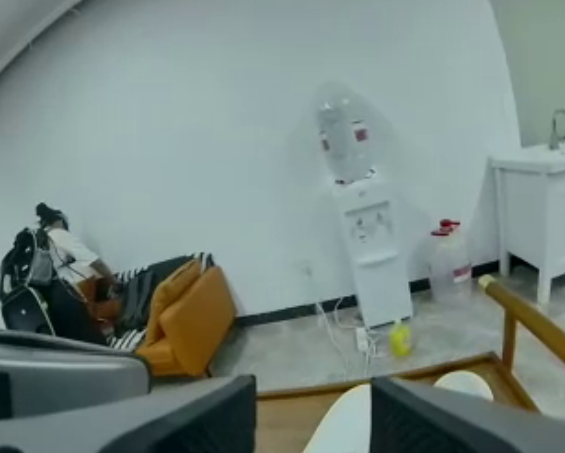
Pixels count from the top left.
Compared with point (207,413), point (532,45) is farther from the lens by 1.18 m.
Point (251,89) lies at roughly 1.57 m from the camera.
From the camera's viewpoint, the closer of point (407,41) and point (138,181) is point (407,41).
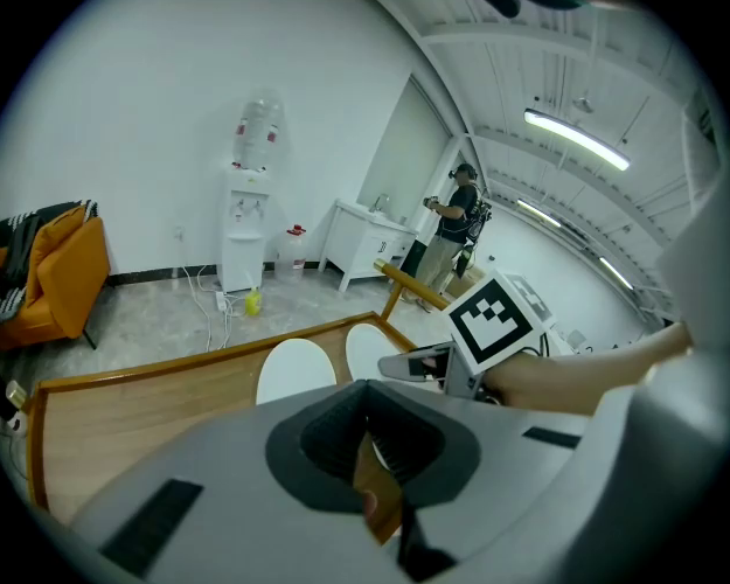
Compared with point (258,174), point (255,231) is farther from the lens by 0.16 m.
Point (523,252) lies at roughly 3.88 m from the camera.
From the camera's viewpoint, the closer of point (280,207) and point (350,188) is point (280,207).
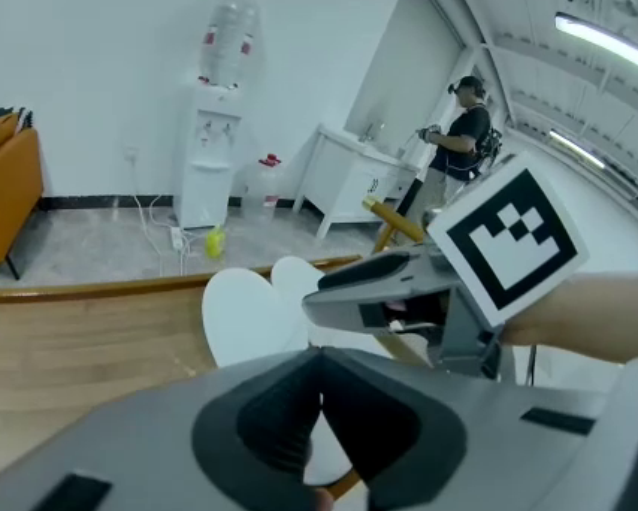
Compared with point (221,360), point (245,172) is farther from the lens by 1.35 m.
Point (154,307) lies at roughly 0.23 m from the camera.
From the camera's viewpoint, the closer of point (153,138) and point (175,191) is point (153,138).
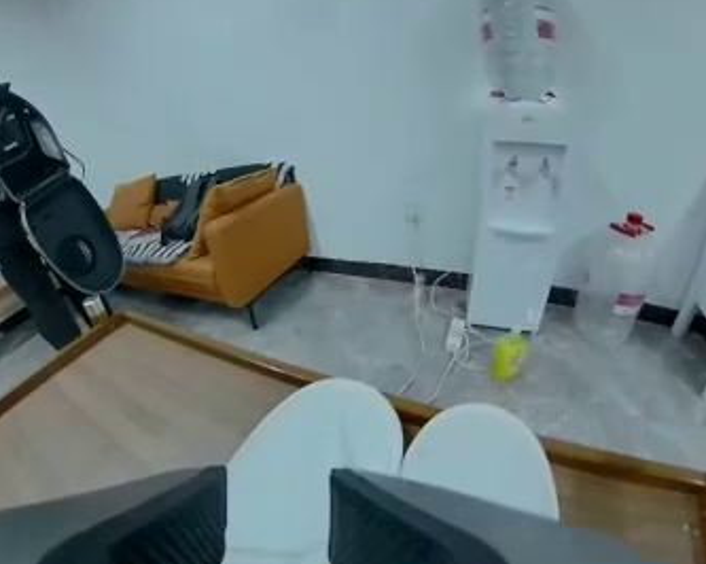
Compared with point (569,386), point (380,240) is farther from the lens by 0.62 m.
Point (145,160) lies at roughly 1.93 m from the camera.
From the camera's viewpoint, the closer of point (280,20) and point (109,96) is point (280,20).
